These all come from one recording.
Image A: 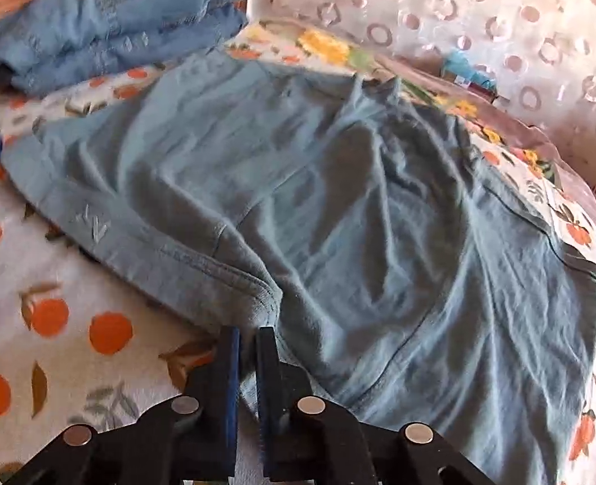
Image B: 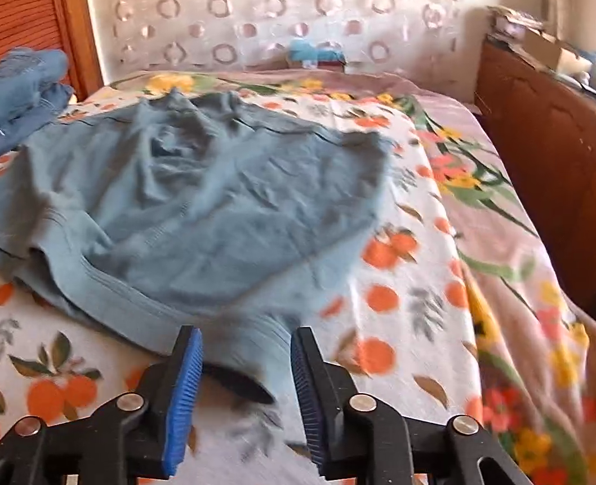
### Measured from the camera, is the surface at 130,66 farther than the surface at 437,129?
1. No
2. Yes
2.

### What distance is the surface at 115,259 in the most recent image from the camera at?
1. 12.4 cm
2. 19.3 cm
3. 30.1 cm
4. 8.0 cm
2.

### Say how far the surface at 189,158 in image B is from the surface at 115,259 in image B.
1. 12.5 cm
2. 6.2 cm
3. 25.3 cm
1.

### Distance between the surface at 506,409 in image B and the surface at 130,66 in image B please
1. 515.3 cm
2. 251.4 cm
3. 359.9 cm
2.

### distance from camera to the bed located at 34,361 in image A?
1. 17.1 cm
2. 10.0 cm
2.

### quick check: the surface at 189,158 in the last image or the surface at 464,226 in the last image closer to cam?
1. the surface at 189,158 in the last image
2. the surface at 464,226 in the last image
1.

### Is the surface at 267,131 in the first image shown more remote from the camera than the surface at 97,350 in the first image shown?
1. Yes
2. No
1.

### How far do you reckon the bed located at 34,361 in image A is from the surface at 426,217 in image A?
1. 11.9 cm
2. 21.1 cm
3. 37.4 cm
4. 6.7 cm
2.

